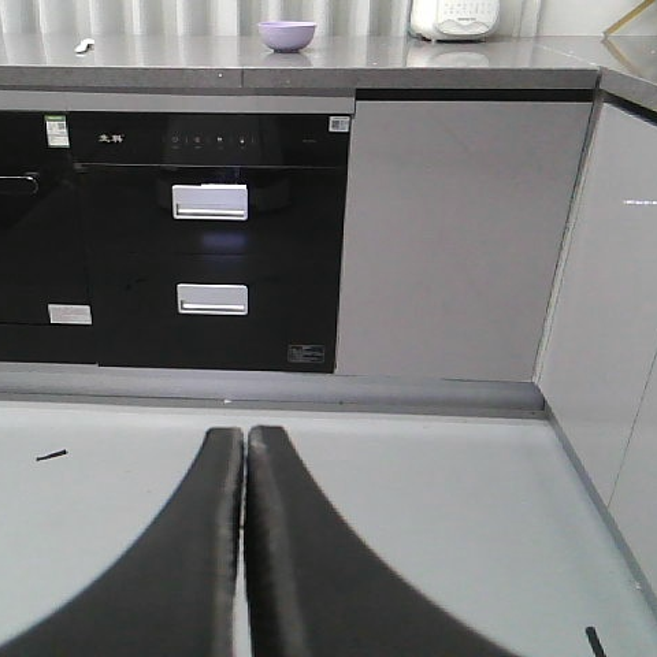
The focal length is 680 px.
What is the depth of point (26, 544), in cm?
130.2
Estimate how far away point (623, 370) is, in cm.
119.3
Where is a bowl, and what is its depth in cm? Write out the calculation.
Location: (282, 34)
Opposite edges: (260, 36), (312, 36)
Apparent size = 312 − 260 = 52 px
Physical size ≈ 11.3 cm
Depth = focal length × physical size ÷ apparent size = 680 × 11.3 ÷ 52 = 147.8 cm
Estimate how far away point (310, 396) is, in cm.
168.1
